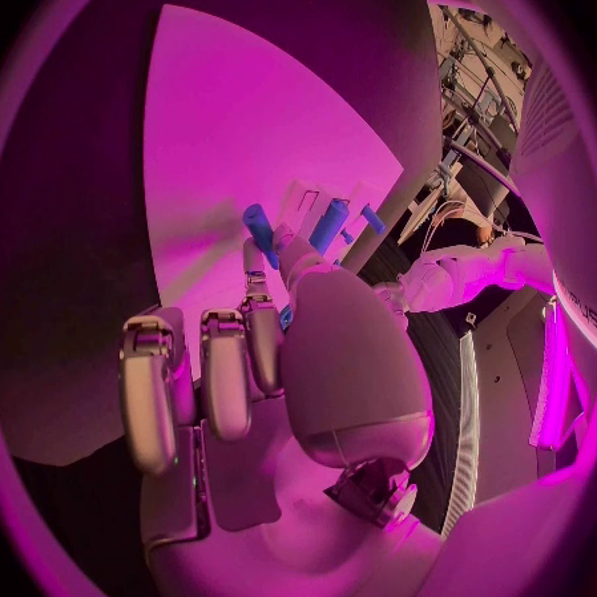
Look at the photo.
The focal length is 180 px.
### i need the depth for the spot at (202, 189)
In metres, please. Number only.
0.090

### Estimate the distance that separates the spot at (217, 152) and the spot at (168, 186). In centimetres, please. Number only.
3.1

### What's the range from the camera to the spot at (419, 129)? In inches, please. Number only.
8.3

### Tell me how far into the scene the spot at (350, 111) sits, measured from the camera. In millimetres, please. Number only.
115

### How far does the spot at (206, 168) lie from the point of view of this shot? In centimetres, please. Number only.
8.3

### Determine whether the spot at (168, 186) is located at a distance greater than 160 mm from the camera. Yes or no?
no

